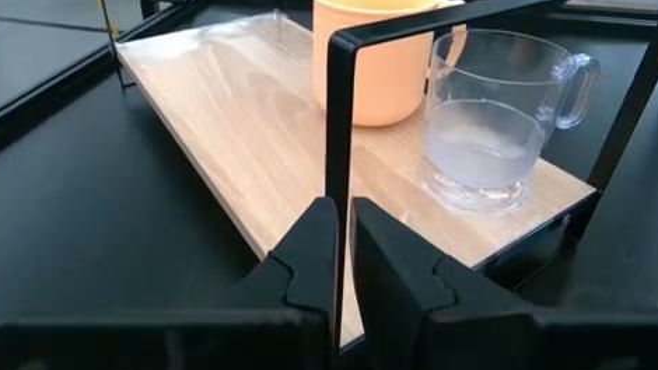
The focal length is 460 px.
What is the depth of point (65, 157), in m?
0.405
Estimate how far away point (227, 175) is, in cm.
30.2
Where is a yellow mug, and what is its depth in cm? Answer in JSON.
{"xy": [399, 76], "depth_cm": 31.3}
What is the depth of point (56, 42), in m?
3.058
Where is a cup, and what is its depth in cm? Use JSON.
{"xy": [489, 163], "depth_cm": 25.4}
